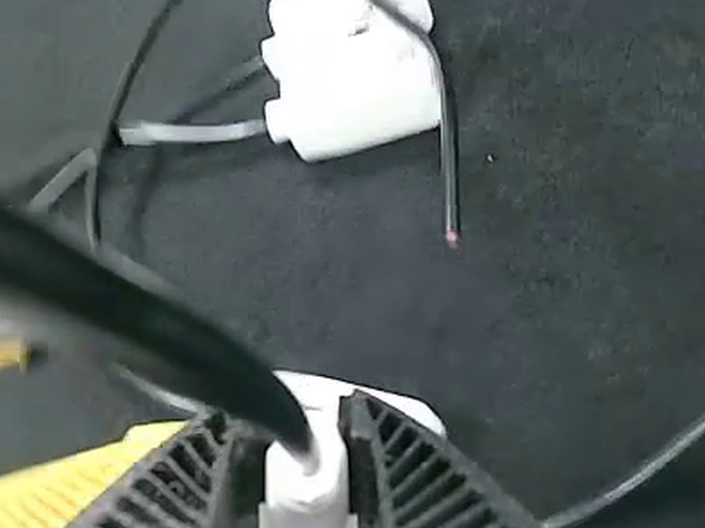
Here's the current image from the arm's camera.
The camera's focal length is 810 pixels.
i need the depth for the point at (91, 371)
(in inches) Just the number.
10.4
depth of the two-prong plug located at (309, 519)
(in inches) Just the number.
4.5
Please compute the straight-line distance between the point at (439, 430) and the two-prong plug located at (309, 519). (in inches) Just the number.
4.0
